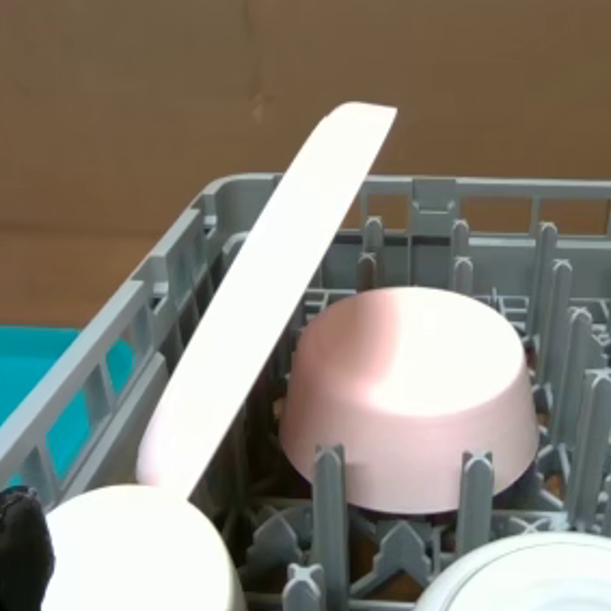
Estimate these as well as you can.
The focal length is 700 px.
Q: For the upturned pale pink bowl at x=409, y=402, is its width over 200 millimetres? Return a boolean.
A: False
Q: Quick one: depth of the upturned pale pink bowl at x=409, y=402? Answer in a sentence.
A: The camera is separated from the upturned pale pink bowl at x=409, y=402 by 266 millimetres.
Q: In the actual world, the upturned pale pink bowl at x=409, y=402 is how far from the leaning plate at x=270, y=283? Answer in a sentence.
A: The 3D distance between the upturned pale pink bowl at x=409, y=402 and the leaning plate at x=270, y=283 comes to 75 millimetres.
